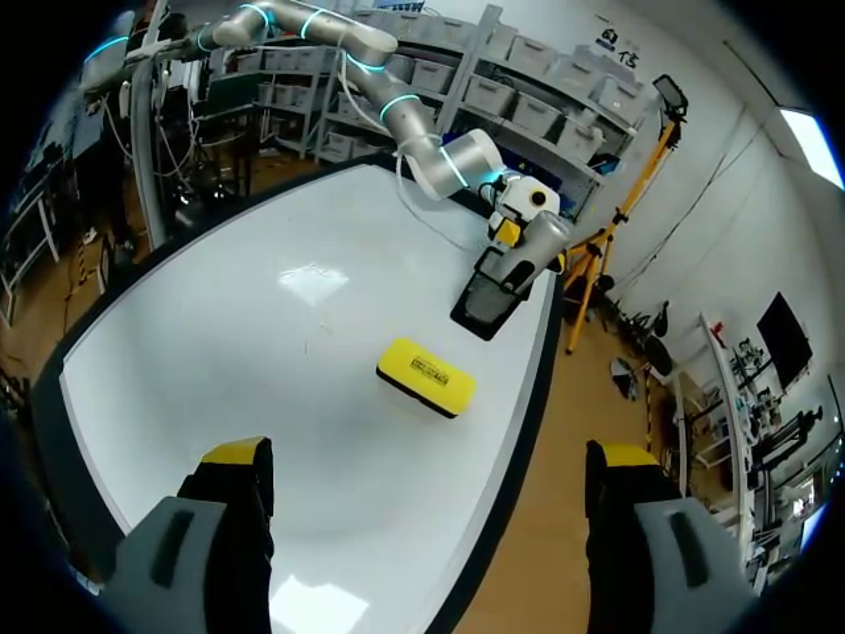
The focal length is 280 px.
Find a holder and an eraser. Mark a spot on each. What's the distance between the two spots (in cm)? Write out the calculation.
Holder: at (495, 297), depth: about 35.6 cm
Eraser: at (425, 377), depth: about 30.2 cm
Difference across the image: about 12.9 cm
Depth difference = 35.6 - 30.2 = 5.4 cm
Straight-line distance = sqrt(difference across the image^2 + depth difference^2) = sqrt(12.9^2 + 5.4^2) = 14.0 cm
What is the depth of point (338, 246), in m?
0.433
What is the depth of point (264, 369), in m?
0.271
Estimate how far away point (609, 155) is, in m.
1.303
